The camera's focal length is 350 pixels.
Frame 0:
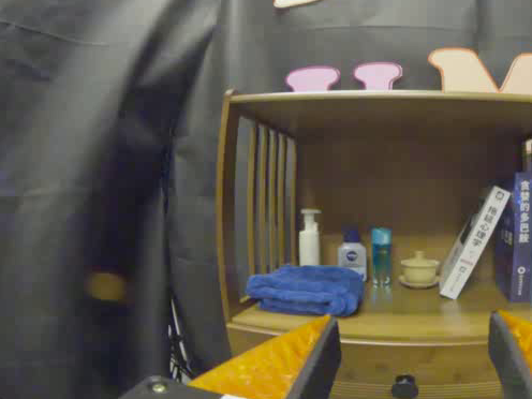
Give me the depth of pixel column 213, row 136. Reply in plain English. Roughly 37.4 inches from the viewpoint.
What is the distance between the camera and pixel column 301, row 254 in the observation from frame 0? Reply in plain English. Roughly 30.1 inches from the viewpoint.
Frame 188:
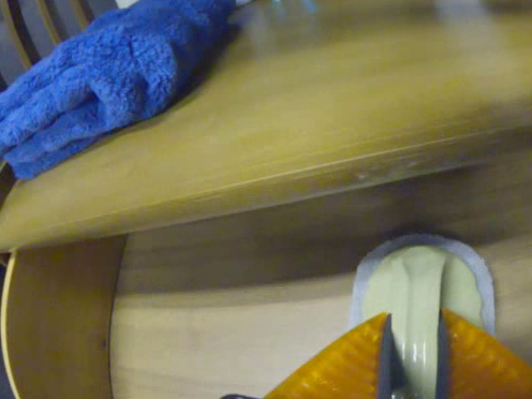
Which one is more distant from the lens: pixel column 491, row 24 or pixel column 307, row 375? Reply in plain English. Pixel column 491, row 24 is the more distant one.
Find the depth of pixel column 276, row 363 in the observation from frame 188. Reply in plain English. I'd estimate 7.3 inches.
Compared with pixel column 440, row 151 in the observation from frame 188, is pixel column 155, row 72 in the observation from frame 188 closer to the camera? no
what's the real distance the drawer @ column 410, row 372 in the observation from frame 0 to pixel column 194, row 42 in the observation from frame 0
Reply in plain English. Around 41.1 inches.
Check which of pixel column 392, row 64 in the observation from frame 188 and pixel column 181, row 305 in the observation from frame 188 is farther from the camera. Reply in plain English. Pixel column 181, row 305 in the observation from frame 188 lies farther out.
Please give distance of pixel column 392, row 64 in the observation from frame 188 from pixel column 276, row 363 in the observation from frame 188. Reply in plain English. Just about 7.3 inches.
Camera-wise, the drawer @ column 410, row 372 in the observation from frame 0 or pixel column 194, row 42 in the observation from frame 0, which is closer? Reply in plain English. The drawer @ column 410, row 372 in the observation from frame 0, I think.
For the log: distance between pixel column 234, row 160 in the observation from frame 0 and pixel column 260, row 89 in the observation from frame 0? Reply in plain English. Best guess: 18.9 inches.
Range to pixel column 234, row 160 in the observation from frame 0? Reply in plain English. I'd estimate 21.8 inches.
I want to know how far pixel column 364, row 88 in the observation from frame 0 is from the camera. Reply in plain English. Roughly 32.6 inches.
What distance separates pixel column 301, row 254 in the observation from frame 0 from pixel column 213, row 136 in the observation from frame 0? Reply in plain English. I get 17.2 inches.
